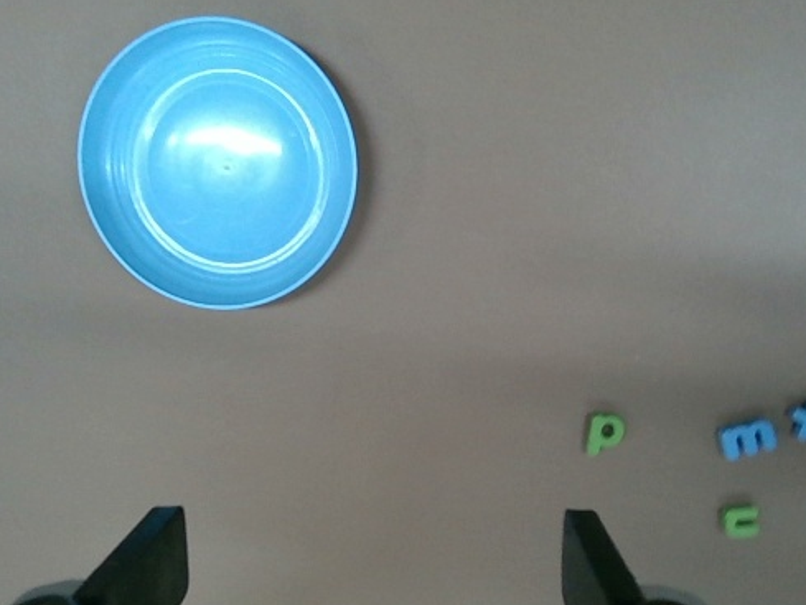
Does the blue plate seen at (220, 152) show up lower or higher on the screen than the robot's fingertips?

Higher

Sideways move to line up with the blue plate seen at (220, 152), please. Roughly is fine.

5 in to the left

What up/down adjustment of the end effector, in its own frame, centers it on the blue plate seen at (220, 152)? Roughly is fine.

6 in up

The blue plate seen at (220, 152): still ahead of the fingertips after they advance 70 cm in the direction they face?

Nope

